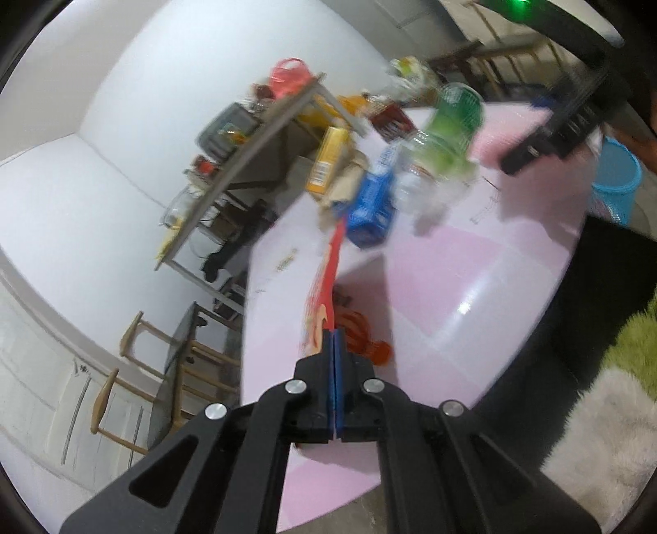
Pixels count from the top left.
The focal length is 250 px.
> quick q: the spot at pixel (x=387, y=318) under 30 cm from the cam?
Yes
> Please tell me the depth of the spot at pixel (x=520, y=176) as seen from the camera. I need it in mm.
182 mm
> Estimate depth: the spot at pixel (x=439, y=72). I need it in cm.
109.8 cm
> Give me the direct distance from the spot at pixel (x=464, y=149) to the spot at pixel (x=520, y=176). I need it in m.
0.072 m
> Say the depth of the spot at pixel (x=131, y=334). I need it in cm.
113.7 cm
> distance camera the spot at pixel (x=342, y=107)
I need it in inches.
33.8 in
